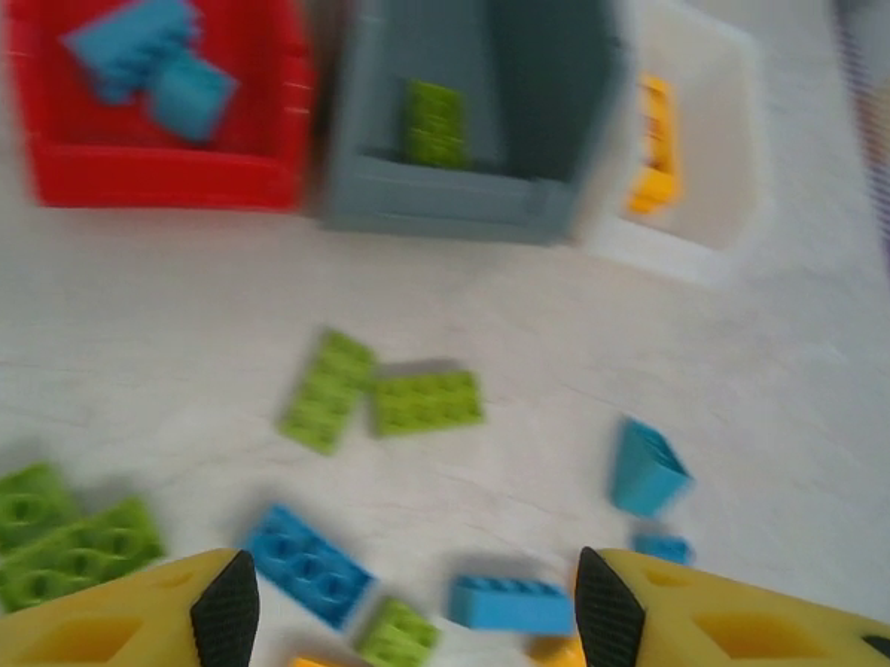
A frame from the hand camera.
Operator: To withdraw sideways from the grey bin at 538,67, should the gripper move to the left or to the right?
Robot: left
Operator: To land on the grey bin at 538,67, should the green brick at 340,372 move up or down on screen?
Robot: up
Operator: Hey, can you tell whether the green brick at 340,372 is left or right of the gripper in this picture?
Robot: left
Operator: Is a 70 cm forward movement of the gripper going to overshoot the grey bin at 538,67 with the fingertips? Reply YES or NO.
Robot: YES
